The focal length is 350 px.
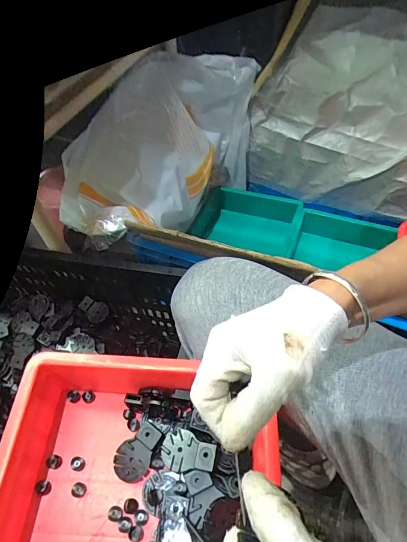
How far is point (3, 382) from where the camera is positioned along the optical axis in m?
0.63

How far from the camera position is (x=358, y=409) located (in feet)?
1.15

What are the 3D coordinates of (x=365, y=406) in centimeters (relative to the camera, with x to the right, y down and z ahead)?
(16.2, 13.6, 35.3)

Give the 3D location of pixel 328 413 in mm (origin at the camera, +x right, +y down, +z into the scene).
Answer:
(127, 146, 359)

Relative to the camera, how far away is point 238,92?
878 mm

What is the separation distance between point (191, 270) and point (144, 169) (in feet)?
1.44

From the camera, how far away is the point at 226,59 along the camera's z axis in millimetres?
829

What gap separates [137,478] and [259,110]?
2.845 ft

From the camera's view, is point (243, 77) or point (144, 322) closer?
point (144, 322)

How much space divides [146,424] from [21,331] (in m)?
0.38

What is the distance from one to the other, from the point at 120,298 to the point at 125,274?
95mm

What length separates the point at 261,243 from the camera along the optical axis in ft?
3.29

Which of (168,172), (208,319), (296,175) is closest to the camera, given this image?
(208,319)

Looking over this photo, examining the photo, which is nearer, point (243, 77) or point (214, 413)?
point (214, 413)

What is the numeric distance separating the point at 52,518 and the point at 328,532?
1.494 ft

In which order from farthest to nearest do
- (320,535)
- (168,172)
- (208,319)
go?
(168,172), (320,535), (208,319)

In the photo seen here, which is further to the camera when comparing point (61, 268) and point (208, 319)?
point (61, 268)

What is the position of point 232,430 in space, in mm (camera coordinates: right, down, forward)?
(18, 97, 215)

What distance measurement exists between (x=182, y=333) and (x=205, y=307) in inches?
2.59

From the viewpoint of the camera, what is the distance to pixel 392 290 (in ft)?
0.91

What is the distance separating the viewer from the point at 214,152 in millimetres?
960

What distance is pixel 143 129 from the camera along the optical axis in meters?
0.76

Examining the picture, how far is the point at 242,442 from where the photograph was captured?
0.21 metres
